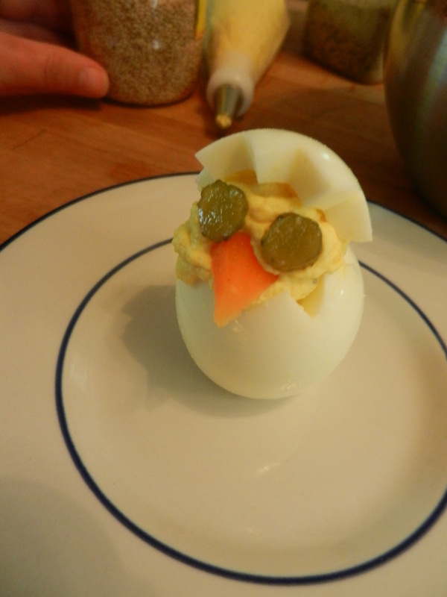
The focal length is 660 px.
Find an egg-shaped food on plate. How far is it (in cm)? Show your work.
Location: (271, 263)
Endpoints: (262, 398), (280, 131)
Apparent span = √((280 - 262)² + (398 - 131)²) = 268 px
Real span ≈ 6.3 cm
Depth = focal length × real span / apparent span = 660 × 6.3 / 268 = 15.5 cm
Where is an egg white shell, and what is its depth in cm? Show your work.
Location: (274, 335)
Endpoints: (189, 351), (360, 317)
Apparent span = √((360 - 189)² + (351 - 317)²) = 174 px
Real span ≈ 4.2 cm
Depth = focal length × real span / apparent span = 660 × 4.2 / 174 = 15.9 cm
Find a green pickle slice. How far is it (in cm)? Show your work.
Location: (221, 210)
Endpoints: (216, 242), (226, 183)
Apparent span = √((226 - 216)² + (242 - 183)²) = 60 px
Real span ≈ 1.4 cm
Depth = focal length × real span / apparent span = 660 × 1.4 / 60 = 15.4 cm
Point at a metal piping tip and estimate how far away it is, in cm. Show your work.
Location: (226, 105)
Endpoints: (222, 128), (230, 85)
Apparent span = √((230 - 222)² + (128 - 85)²) = 44 px
Real span ≈ 1.8 cm
Depth = focal length × real span / apparent span = 660 × 1.8 / 44 = 27.0 cm
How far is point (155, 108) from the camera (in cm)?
28.8
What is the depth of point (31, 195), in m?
0.231
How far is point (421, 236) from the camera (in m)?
0.217
